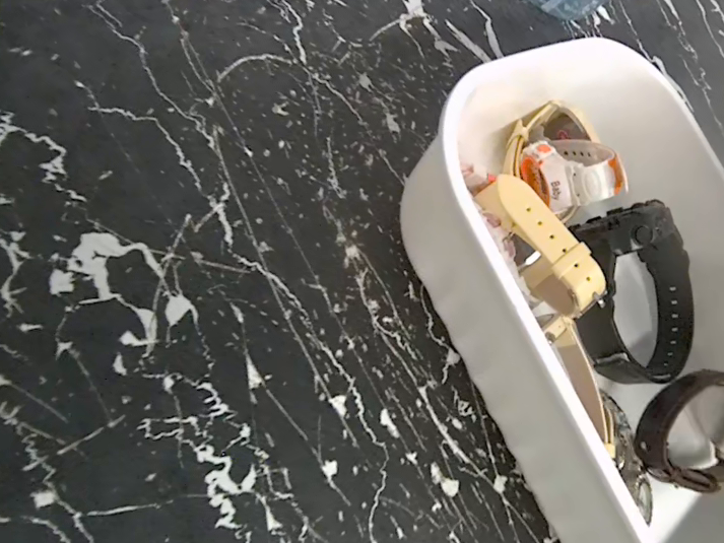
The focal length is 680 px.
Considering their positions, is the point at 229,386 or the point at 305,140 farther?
the point at 305,140

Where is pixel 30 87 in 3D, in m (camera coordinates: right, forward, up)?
(-0.106, 0.264, 0.059)

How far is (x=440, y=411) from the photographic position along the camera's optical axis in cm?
27.9

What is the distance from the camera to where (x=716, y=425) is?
0.276 m

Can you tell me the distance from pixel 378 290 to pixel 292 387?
2.01 inches

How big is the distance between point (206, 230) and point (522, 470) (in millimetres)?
152

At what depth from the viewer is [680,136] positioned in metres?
0.315

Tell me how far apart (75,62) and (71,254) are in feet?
0.227

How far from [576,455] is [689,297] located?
129mm

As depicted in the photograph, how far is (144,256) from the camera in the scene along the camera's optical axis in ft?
0.847

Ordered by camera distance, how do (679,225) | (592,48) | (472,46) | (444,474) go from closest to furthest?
(444,474)
(592,48)
(679,225)
(472,46)

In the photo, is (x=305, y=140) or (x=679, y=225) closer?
(x=305, y=140)

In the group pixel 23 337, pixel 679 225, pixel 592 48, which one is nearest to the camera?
pixel 23 337

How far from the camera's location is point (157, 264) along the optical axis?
0.259m

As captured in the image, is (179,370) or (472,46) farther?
(472,46)

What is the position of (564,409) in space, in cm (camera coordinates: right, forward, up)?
(6.9, 22.6, -4.4)

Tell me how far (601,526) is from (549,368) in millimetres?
60

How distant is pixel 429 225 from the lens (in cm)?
26.8

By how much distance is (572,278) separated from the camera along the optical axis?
24.9cm

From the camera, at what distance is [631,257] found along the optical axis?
329 millimetres

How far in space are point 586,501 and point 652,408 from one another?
0.076 meters

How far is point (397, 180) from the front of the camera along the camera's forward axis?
0.310 meters

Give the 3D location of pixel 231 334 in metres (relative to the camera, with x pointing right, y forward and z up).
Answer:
(-0.042, 0.260, -0.020)
